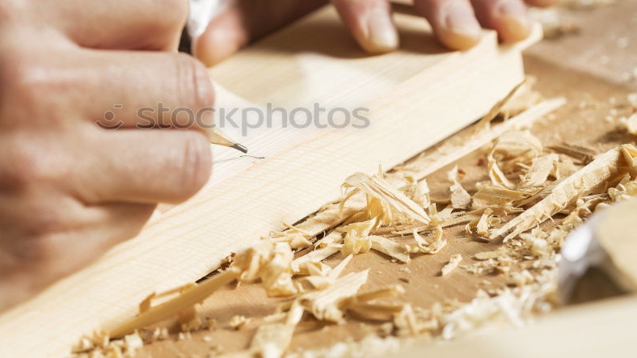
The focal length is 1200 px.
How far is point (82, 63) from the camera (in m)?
0.418
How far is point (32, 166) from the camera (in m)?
0.407
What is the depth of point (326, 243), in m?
0.483
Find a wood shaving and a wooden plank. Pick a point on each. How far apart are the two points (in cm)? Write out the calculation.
Wood shaving: pixel (382, 200), depth ≈ 48.7 cm
Wooden plank: pixel (248, 183), depth ≈ 48.1 cm
Gap across the image ≈ 5.5 cm
Depth gap = 48.7 - 48.1 = 0.6 cm
Straight-line distance = √(gap across the image² + depth gap²) = √(5.5² + 0.6²) = 5.5 cm
